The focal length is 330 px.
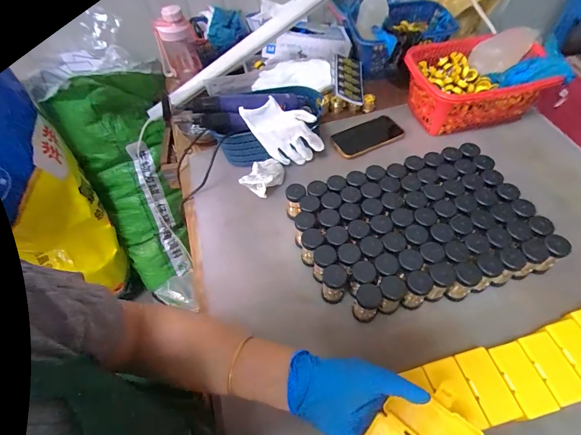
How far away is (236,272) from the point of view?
55.9 centimetres

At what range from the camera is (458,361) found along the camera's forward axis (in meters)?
0.417

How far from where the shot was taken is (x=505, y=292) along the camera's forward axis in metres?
0.492

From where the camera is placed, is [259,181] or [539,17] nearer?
[259,181]

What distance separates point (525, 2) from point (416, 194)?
114.1 centimetres

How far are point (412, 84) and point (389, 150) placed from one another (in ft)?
0.485

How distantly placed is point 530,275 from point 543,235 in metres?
0.069

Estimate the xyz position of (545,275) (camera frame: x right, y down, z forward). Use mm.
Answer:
(391, 89, 505)

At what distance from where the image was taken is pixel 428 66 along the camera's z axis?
70.2 cm

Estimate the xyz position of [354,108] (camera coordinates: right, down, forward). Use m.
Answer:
(0.145, -0.249, 0.748)

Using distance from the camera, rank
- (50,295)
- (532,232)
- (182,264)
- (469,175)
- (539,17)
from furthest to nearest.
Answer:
(539,17) → (182,264) → (469,175) → (532,232) → (50,295)

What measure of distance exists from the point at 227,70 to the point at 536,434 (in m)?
0.787

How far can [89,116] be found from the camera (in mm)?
757

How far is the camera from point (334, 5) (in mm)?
778

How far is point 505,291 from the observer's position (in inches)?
19.44

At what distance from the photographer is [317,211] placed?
0.528m

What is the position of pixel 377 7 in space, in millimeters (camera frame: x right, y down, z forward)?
(204, -492, 768)

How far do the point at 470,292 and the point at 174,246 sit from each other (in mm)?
798

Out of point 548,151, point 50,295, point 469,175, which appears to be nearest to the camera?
point 50,295

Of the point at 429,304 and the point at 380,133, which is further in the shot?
the point at 380,133

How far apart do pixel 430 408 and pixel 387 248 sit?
0.716 ft

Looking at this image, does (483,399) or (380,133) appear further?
(380,133)

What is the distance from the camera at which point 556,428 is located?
397 millimetres
